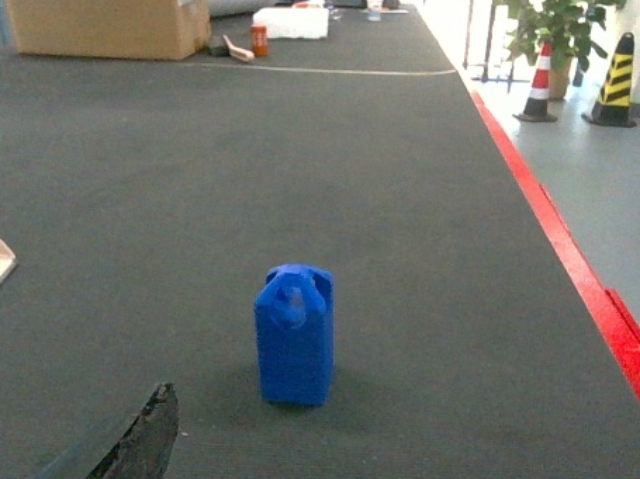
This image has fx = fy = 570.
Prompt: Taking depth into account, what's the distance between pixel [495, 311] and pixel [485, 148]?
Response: approx. 47.6 centimeters

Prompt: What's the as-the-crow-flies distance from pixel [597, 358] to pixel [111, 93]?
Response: approx. 106.3 centimeters

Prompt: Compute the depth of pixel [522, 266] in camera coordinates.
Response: approx. 56.1 centimeters

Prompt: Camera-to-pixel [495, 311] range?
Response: approx. 48.5 centimeters

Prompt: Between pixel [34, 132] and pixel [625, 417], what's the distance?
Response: approx. 92.9 centimeters

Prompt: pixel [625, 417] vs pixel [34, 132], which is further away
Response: pixel [34, 132]

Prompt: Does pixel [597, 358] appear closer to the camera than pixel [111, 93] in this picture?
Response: yep

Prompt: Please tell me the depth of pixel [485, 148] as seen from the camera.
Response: approx. 89.6 centimeters

